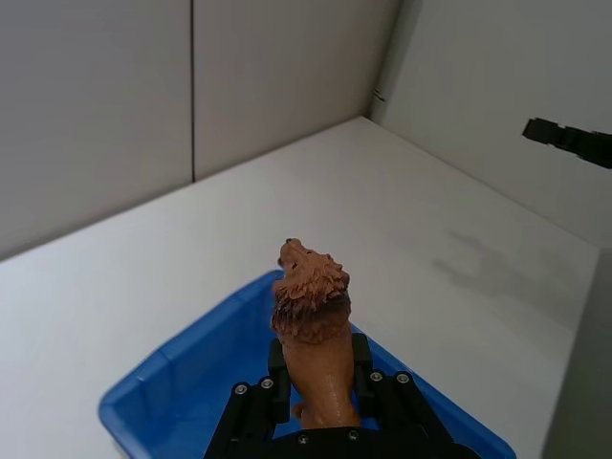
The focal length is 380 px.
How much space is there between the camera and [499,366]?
1.324 ft

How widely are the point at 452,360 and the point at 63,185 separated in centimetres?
45.0

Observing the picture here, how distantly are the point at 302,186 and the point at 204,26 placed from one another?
0.819 ft

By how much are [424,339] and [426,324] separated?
0.022 meters

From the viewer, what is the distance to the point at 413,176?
2.191 feet

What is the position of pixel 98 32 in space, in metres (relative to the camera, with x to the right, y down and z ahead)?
(-0.188, -0.173, 0.335)

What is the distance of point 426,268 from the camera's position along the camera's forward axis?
0.495 metres

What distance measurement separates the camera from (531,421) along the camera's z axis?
1.194 feet

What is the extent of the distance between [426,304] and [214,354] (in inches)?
10.04

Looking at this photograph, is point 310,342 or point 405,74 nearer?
point 310,342

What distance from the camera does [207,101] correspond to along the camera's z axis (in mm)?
478

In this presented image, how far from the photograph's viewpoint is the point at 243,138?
1.869ft

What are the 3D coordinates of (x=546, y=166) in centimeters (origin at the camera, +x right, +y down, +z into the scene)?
(39.5, -9.5, 61.9)

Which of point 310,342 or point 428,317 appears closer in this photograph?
point 310,342

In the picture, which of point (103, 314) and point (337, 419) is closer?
point (337, 419)

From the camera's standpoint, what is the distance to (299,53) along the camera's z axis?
0.555 m

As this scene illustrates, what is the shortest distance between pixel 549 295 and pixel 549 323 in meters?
0.055

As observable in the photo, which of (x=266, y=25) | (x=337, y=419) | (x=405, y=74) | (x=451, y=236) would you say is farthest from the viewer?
(x=405, y=74)

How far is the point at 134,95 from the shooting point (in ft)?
1.301

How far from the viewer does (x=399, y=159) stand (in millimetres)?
703

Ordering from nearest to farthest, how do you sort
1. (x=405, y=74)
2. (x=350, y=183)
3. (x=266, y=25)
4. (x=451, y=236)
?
(x=266, y=25), (x=451, y=236), (x=350, y=183), (x=405, y=74)

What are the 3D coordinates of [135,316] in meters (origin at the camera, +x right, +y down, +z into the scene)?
(-0.164, 0.088, 0.356)
